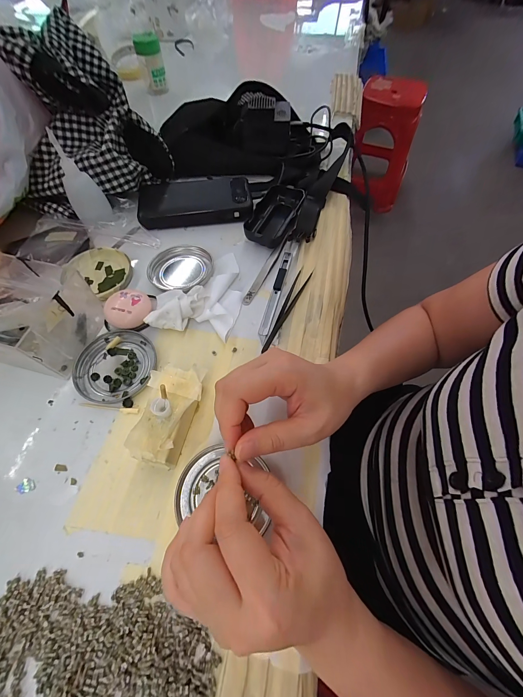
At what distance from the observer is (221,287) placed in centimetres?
33.0

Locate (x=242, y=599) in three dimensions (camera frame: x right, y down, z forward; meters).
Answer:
(-0.009, 0.121, 0.134)

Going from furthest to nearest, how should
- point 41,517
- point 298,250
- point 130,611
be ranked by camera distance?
point 298,250 > point 41,517 > point 130,611

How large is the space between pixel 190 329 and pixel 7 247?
28.2 cm

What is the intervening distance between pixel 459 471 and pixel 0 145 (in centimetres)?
55.0

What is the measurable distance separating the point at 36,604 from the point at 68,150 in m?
0.487

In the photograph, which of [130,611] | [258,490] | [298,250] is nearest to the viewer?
[258,490]

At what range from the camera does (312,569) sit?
15.6 cm

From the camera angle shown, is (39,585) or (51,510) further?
(51,510)

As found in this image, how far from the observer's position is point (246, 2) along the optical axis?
102.6 cm

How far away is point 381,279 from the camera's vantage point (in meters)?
1.726

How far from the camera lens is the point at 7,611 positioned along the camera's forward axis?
19.5 cm

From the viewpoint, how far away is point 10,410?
0.268 metres

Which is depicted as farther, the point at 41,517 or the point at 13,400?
the point at 13,400

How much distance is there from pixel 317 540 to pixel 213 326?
218mm

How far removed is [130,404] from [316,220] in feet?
1.049

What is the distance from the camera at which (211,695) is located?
0.178 meters

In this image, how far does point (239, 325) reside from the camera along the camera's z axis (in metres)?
0.314

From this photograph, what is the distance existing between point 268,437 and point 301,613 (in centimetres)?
8.7

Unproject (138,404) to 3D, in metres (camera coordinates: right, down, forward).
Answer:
(-0.119, 0.054, 0.270)

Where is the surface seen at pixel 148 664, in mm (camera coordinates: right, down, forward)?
(-73, 206, 181)

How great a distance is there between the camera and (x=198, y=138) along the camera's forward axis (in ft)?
1.396

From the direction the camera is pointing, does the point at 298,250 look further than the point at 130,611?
Yes
